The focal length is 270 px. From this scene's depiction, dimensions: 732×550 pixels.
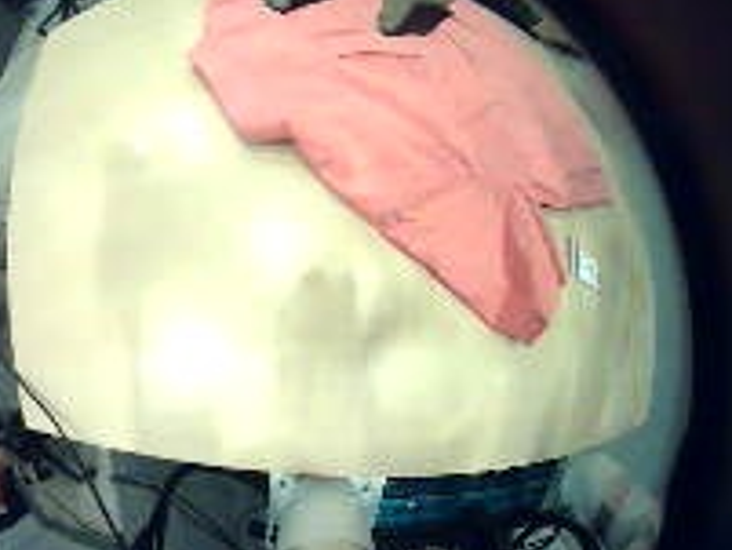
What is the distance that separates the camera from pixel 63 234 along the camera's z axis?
187mm

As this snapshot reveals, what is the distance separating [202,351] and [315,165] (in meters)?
0.202

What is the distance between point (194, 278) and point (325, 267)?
0.400ft

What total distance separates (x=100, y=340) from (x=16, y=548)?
76.31 inches

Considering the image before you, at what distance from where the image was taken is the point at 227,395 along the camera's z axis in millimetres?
217

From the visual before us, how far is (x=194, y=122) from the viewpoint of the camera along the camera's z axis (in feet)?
0.800

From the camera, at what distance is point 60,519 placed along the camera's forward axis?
0.407 meters

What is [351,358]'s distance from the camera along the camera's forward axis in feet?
0.824

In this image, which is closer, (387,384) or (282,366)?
(282,366)

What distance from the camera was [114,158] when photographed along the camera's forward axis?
21.6 cm

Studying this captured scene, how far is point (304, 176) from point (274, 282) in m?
0.103

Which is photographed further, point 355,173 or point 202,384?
point 355,173

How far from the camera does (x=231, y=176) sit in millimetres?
244

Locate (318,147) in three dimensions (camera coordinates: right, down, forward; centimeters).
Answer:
(-3.1, -11.2, 24.6)

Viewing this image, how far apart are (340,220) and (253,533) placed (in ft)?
1.280

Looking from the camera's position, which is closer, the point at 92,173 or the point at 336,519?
the point at 336,519

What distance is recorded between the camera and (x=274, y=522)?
0.790 feet

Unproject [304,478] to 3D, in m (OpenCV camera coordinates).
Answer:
(-0.044, 0.215, 0.244)

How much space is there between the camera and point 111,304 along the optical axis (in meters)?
0.195

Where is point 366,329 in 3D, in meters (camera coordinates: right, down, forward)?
(0.001, 0.048, 0.257)
